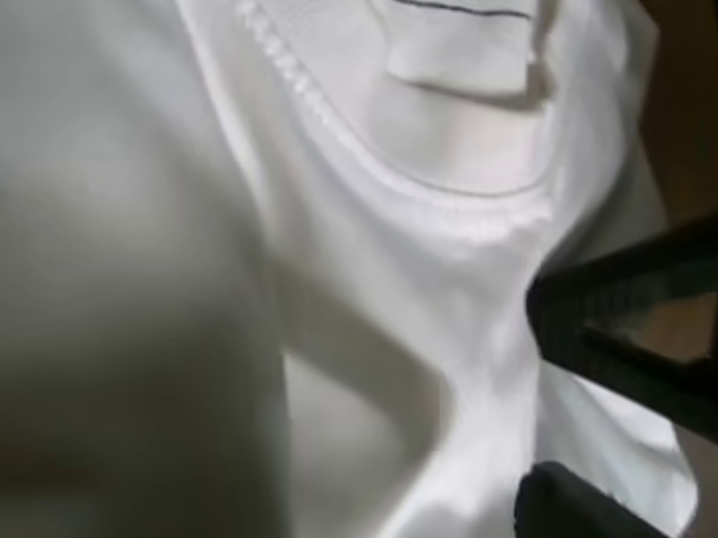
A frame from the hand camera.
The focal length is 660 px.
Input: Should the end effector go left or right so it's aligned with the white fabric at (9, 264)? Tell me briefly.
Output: Should be left.
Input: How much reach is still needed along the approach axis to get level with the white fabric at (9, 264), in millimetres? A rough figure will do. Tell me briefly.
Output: 5 millimeters in the pointing direction.
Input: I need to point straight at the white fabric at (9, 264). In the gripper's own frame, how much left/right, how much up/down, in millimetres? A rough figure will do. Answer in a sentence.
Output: Move the gripper 39 millimeters to the left and 35 millimeters up.
